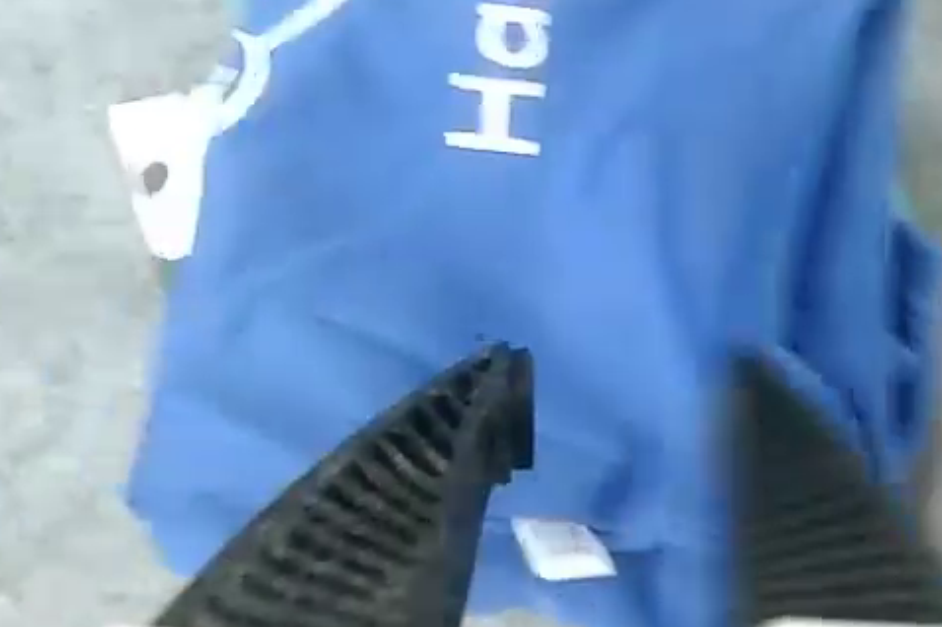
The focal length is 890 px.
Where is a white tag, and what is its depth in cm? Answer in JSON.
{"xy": [564, 549], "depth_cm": 19.3}
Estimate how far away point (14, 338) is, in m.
0.252
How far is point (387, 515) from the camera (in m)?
0.098
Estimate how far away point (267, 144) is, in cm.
20.3
